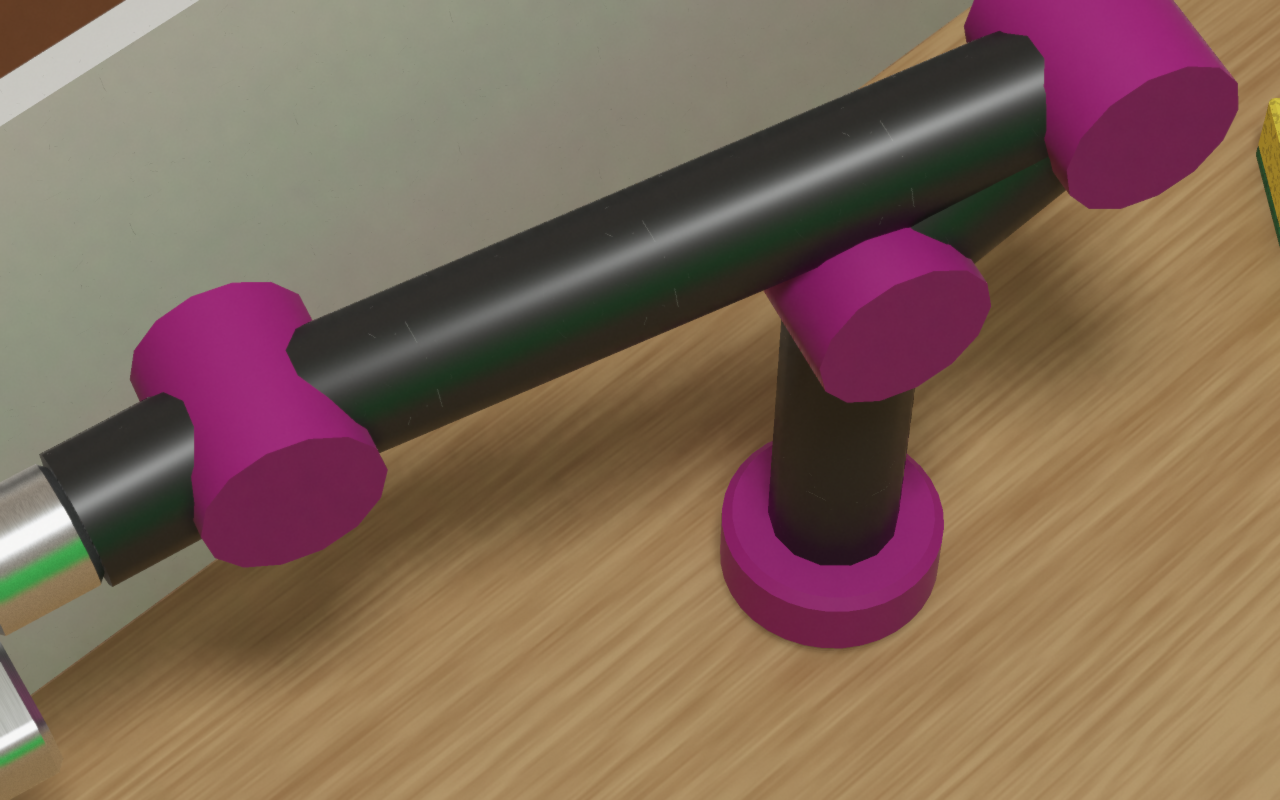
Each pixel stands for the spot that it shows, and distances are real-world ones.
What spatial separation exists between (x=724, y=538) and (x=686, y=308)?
0.189 meters

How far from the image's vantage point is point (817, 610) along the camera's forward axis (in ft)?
3.883

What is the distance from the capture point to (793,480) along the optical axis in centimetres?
115.8

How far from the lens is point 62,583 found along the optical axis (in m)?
1.015

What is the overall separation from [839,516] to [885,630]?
6.5 centimetres

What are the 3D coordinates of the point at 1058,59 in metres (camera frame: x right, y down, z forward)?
(0.141, -0.114, 1.024)

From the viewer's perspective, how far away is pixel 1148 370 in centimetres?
129.2

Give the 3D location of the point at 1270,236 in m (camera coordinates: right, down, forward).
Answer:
(0.277, -0.072, 1.336)

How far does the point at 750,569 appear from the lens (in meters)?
1.192

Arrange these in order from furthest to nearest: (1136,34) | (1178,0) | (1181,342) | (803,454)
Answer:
(1178,0), (1181,342), (803,454), (1136,34)

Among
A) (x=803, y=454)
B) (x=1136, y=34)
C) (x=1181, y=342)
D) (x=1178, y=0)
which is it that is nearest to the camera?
(x=1136, y=34)

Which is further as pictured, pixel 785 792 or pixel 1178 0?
pixel 1178 0

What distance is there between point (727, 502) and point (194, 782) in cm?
23.5

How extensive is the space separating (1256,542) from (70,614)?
55.5 cm

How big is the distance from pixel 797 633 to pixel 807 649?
12mm

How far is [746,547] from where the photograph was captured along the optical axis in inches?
47.07

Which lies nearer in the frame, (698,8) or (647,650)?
(647,650)

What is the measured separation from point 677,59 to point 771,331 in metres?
0.263

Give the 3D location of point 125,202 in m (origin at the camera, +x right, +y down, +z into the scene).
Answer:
(-0.214, -0.082, 1.268)

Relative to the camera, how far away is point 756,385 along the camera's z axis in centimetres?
128.6

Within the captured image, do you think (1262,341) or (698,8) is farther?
(698,8)

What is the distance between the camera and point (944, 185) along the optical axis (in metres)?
1.034

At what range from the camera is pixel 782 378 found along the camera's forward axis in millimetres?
1124
